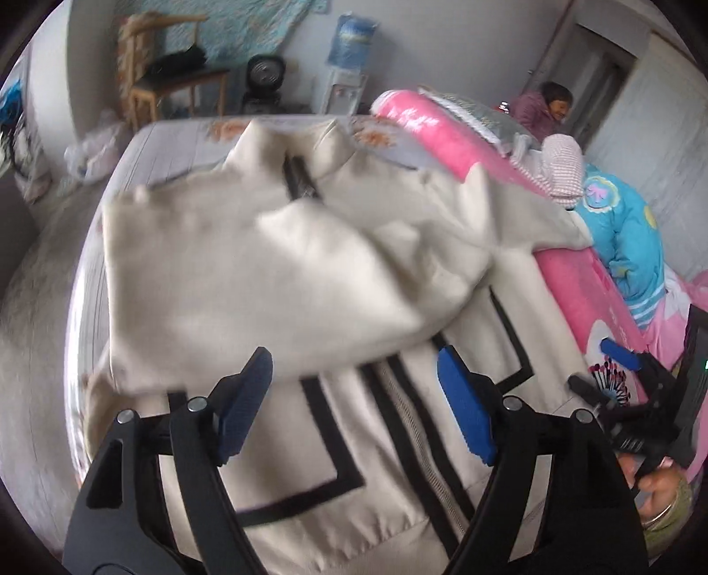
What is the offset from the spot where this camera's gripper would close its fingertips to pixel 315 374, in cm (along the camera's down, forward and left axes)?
(3.5, 6.6, 3.0)

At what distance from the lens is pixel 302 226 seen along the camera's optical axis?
248 mm

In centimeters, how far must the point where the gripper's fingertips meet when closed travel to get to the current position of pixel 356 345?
9.2

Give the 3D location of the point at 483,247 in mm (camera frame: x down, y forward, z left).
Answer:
(-46, 332, -169)

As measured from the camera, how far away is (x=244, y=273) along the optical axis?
0.23 m

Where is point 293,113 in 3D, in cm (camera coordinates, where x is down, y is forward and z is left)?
(-118.8, 160.5, 43.6)

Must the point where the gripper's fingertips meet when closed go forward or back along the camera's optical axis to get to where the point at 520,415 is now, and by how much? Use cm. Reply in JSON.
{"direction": "back", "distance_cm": 6.7}

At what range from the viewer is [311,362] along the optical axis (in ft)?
0.66

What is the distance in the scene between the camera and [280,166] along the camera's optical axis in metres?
0.31

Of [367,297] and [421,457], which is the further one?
[367,297]

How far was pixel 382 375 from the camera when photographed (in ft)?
0.69

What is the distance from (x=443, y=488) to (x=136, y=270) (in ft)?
1.05

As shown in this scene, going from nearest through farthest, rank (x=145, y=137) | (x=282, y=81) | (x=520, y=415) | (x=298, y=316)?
(x=520, y=415) < (x=298, y=316) < (x=145, y=137) < (x=282, y=81)

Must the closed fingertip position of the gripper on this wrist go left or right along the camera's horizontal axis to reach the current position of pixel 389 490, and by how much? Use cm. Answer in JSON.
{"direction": "right", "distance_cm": 2.5}

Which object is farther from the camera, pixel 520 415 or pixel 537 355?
pixel 537 355

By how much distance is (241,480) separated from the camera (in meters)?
0.13

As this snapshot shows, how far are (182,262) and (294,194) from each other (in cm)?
14.9

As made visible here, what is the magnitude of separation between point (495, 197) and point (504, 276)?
0.504 ft

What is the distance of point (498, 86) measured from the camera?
1888 millimetres

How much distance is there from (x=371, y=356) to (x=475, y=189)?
32.3cm

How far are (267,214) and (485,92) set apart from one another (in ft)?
9.12

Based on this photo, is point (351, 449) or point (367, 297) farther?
point (367, 297)

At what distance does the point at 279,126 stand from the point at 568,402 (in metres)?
0.64

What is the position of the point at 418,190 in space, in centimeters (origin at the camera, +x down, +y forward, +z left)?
(-14.7, 41.0, -10.0)

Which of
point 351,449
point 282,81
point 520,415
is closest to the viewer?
point 520,415

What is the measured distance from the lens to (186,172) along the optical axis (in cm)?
30.5

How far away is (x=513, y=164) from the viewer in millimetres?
586
